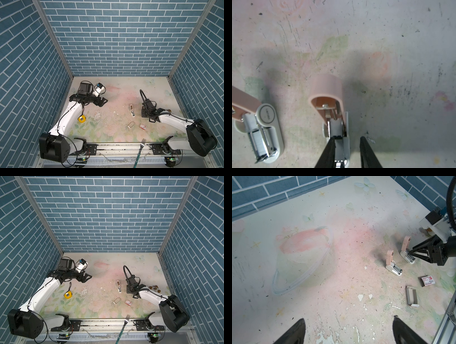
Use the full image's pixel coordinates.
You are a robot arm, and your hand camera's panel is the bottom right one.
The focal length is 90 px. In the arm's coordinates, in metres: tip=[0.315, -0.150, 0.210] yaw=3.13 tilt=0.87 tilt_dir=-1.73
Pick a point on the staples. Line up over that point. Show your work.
Staples: at (411, 296)
Spot straight below the gripper: (335, 314)
Offset right in the picture ~ 0.268 m
Offset up in the picture ~ 0.050 m
Picture right, in the arm's axes = (cos(yaw), sin(yaw)) = (cos(3.13), sin(3.13)) = (-1.000, 0.012)
Picture up, in the arm's axes = (-sin(yaw), cos(yaw)) = (-0.012, -1.000)
Move = offset right * picture right + offset up * picture up = 0.268 * (-1.000, 0.012) + 0.050 * (-0.012, -1.000) = (-0.269, -0.047) m
Target = tip + move = (0.315, -0.150) + (-0.269, -0.047) = (0.046, -0.197) m
Length of the move = sqrt((-0.269)**2 + (-0.047)**2) = 0.273 m
Lined up to begin with (within 0.02 m)? 0.273 >= 0.02, so no
